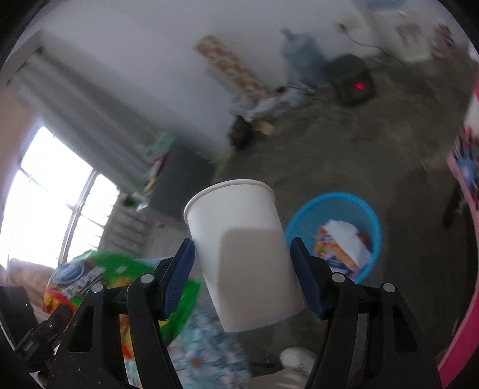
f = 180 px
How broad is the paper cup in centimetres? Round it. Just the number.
5

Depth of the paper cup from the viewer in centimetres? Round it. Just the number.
9

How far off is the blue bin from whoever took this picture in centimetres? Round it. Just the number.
32

